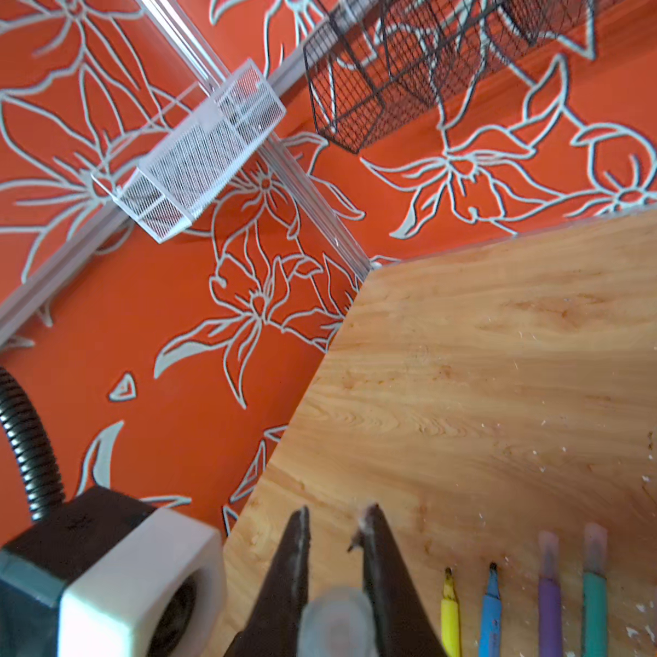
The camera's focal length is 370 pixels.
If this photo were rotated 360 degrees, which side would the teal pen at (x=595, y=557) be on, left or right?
right
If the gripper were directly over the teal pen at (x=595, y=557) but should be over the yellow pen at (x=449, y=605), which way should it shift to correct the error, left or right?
left
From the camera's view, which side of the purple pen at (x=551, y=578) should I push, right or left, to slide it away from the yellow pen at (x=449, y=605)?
left
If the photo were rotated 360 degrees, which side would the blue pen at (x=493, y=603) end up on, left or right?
right
